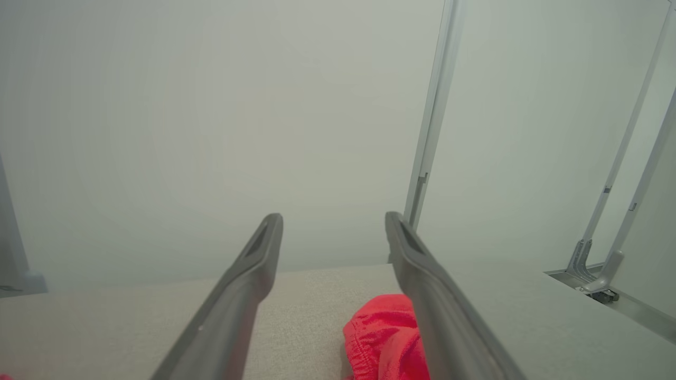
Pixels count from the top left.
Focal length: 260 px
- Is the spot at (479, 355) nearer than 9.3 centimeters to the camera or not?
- yep
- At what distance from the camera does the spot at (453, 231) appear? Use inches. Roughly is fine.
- 35 inches
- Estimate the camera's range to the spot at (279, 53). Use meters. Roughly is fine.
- 0.55 meters
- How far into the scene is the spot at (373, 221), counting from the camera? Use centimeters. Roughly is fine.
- 77 centimeters
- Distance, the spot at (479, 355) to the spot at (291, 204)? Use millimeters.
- 632 millimeters
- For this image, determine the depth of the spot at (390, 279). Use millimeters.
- 444 millimeters
